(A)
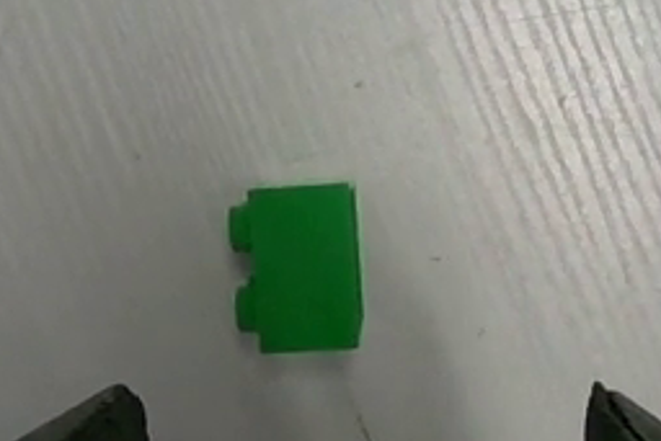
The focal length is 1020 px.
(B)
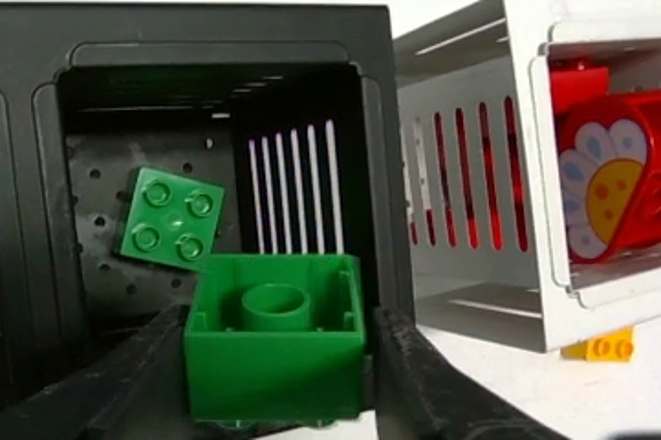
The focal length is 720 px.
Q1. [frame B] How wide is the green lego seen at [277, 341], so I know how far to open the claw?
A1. Approximately 3.5 centimetres.

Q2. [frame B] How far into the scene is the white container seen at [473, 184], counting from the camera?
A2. The depth is 25.0 centimetres.

